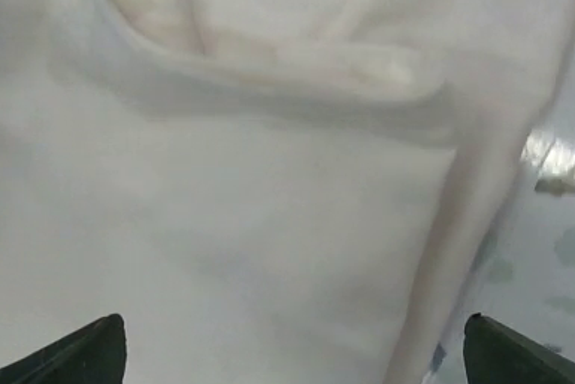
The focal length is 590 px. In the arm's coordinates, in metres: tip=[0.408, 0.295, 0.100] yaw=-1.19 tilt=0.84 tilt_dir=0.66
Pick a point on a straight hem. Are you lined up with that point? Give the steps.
Straight hem: at (182, 341)
Spot straight below the gripper: (358, 288)
Gap right in the image: about -0.078 m
Gap up in the image: about -0.027 m
Image right, in the arm's axes = (cos(yaw), sin(yaw)) = (cos(-1.19), sin(-1.19)) = (0.372, -0.928)
Image up, in the arm's axes = (-sin(yaw), cos(yaw)) = (0.928, 0.372)
Move = gap right * image right + gap up * image up = -0.078 * (0.372, -0.928) + (-0.027) * (0.928, 0.372) = (-0.054, 0.062) m
Target = tip + move = (0.408, 0.295) + (-0.054, 0.062) = (0.354, 0.357) m
Distance to move = sqrt((-0.054)^2 + 0.062^2) = 0.082 m
Lined up (within 0.02 m)? 0.082 >= 0.02, so no
